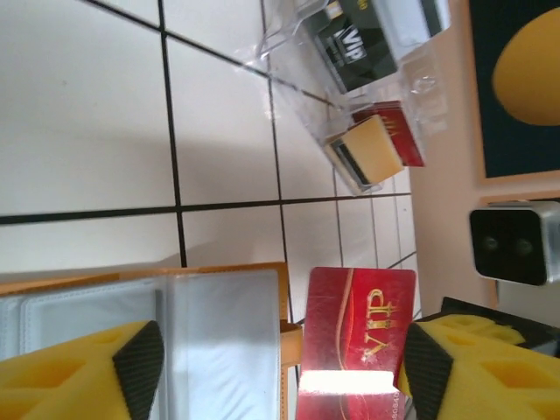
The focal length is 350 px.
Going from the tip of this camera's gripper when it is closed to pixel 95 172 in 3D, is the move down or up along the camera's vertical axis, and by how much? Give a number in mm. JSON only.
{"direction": "up", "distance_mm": 52}

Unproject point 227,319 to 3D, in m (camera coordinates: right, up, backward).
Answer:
(-0.029, -0.060, -0.193)

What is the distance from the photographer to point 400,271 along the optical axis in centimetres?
14.1

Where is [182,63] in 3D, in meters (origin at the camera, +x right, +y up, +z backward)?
(-0.056, 0.087, -0.202)

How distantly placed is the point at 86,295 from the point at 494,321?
0.644ft

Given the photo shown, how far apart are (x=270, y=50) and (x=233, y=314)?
20.2 centimetres

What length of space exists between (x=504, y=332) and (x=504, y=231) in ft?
0.18

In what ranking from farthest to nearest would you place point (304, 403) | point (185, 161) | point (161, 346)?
point (185, 161), point (304, 403), point (161, 346)

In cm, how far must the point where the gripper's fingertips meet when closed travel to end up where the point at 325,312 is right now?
4.5

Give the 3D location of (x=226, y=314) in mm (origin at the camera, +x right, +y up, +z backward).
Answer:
(-29, -57, -193)

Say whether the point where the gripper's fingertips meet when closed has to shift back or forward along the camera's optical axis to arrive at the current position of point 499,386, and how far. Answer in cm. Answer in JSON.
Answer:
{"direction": "back", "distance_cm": 3.5}

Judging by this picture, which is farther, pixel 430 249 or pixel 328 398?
pixel 430 249

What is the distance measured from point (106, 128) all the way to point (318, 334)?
13.3 centimetres

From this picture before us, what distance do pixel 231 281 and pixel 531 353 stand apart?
147mm

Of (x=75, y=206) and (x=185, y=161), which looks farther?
(x=185, y=161)

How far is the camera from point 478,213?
20.0 centimetres

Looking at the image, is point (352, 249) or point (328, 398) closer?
point (328, 398)

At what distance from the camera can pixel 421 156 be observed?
34.8 cm

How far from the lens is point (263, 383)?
195mm

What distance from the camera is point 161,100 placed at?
7.44 inches

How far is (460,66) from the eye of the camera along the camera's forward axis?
593mm

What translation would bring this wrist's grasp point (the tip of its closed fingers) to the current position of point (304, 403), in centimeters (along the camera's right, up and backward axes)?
(0.9, -4.1, -4.1)

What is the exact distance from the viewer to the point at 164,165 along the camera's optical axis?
0.19 m

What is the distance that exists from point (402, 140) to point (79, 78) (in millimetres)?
280

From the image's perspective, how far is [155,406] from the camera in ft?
0.53

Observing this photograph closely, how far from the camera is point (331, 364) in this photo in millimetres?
137

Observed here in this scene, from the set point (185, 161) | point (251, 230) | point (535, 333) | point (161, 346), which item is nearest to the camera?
point (161, 346)
